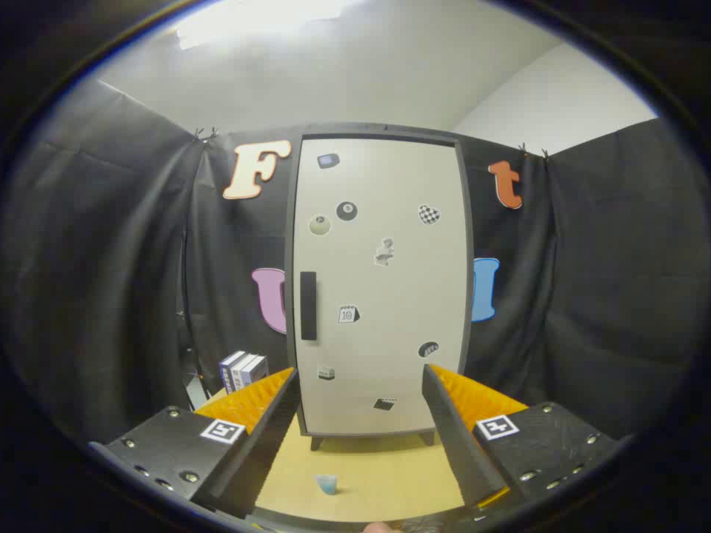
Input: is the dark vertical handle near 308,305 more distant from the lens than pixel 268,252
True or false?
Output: false
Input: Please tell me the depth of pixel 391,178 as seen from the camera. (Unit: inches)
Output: approx. 17.3 in
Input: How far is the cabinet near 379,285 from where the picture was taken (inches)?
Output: approx. 17.0 in
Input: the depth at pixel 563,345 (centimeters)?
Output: approx. 72.1 cm
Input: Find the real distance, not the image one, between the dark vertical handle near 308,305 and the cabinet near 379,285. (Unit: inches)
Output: approx. 5.2 in
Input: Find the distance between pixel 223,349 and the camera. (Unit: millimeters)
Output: approx. 835 mm
